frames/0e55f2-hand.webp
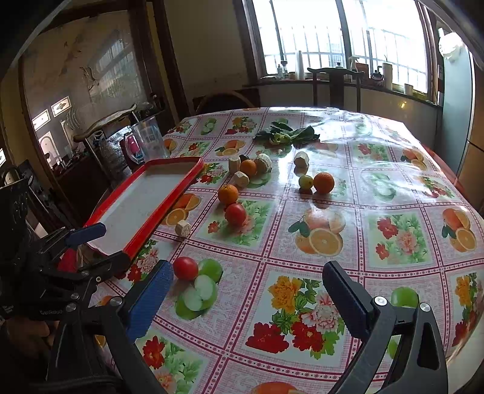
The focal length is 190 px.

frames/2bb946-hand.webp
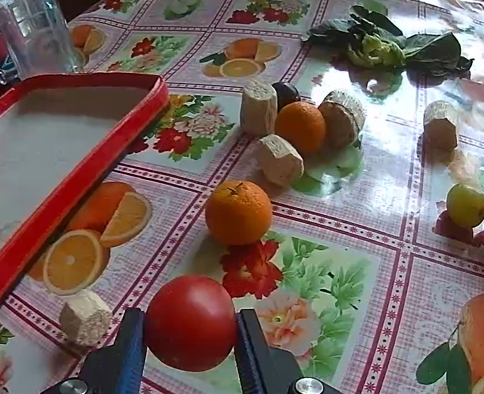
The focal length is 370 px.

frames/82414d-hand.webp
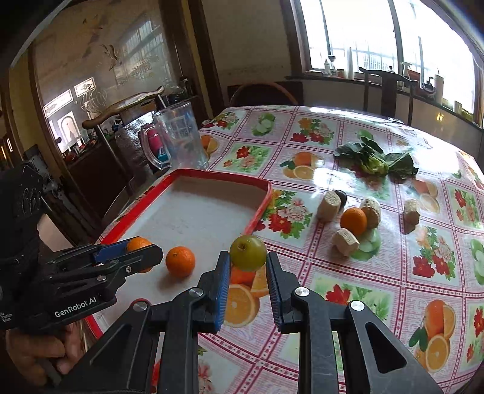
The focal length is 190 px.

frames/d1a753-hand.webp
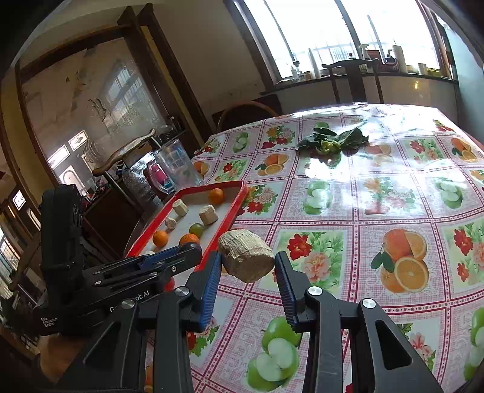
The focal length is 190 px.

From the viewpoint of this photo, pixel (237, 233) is 5.0 in away.
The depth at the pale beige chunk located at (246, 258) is 4.4 in.
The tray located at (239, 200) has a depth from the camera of 13.2 in.
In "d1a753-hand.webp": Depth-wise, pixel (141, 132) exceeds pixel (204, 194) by 36.7 in.
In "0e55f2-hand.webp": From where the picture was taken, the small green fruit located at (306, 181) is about 12.0 in away.
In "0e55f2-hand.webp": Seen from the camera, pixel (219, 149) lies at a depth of 19.8 in.
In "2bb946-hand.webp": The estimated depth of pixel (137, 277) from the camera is 7.4 in.
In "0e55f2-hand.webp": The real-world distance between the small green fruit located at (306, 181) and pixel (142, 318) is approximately 11.8 in.
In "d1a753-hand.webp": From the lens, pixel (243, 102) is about 64.9 in away.
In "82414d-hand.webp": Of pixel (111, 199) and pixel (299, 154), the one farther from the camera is pixel (111, 199).
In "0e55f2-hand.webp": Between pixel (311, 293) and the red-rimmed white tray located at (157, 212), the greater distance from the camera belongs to the red-rimmed white tray located at (157, 212).
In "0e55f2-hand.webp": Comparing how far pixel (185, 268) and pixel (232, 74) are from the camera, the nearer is pixel (185, 268).
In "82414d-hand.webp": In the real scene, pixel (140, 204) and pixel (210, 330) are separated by 11.4 in, point to point.
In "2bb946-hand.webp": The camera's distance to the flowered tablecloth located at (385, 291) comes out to 6.6 in.
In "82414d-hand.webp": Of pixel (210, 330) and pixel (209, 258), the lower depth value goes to pixel (210, 330).
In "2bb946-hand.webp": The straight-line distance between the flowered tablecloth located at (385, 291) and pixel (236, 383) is 3.3 in.
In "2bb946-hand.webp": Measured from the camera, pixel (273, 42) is 14.8 in away.
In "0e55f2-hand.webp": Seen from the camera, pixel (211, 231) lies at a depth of 10.9 in.
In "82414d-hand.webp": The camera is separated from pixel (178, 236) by 10.0 in.
